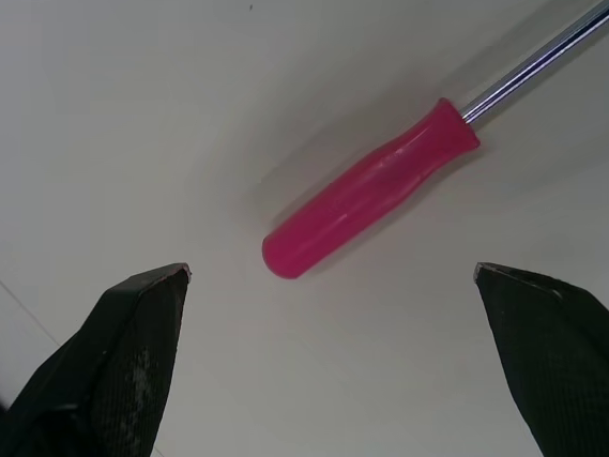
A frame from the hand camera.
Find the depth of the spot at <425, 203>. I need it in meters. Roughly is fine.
0.15 meters

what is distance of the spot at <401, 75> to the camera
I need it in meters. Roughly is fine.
0.14 meters

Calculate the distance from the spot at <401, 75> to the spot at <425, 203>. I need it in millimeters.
45 millimeters

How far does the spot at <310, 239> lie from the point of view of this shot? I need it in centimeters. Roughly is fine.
15 centimeters

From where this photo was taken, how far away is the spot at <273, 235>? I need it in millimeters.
158 millimeters

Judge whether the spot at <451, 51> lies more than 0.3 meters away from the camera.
no

